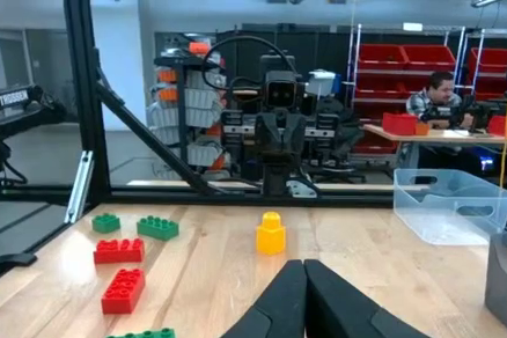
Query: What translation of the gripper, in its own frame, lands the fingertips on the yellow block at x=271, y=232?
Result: In the end effector's own frame, reaching the yellow block at x=271, y=232 takes a move of 0.1 centimetres to the right, 16.4 centimetres down and 40.2 centimetres forward.
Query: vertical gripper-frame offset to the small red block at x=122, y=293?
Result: The gripper's vertical error to the small red block at x=122, y=293, expressed in its own frame, is 17.2 centimetres down.
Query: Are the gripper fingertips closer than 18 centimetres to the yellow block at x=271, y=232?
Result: no
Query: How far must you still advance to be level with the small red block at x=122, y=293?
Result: The along-axis distance from the fingertips to the small red block at x=122, y=293 works out to 25.4 centimetres.
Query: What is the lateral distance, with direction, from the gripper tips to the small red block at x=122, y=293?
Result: Centering the tool tip on the small red block at x=122, y=293 calls for a sideways translation of 16.5 centimetres to the left.
